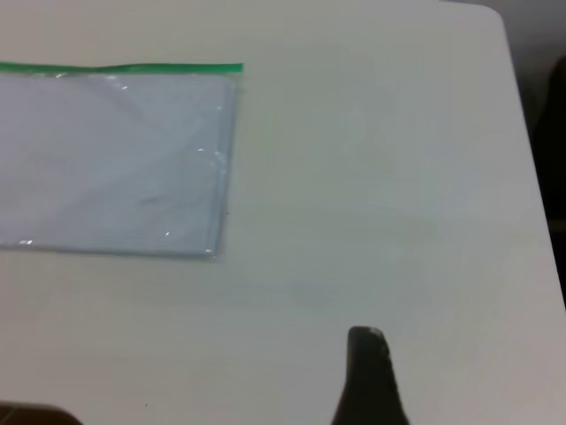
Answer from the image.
In three-dimensional space, how far apart are point (76, 363) and point (562, 367), in cm? No need to be exact.
In the real scene, point (76, 363) and point (562, 367) are separated by 40 centimeters, point to point.

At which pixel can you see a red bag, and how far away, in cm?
There isn't a red bag in this view.

dist point (179, 386) to the bag at (115, 159), in cm? No need to be exact.
The distance of point (179, 386) from the bag at (115, 159) is about 24 centimeters.

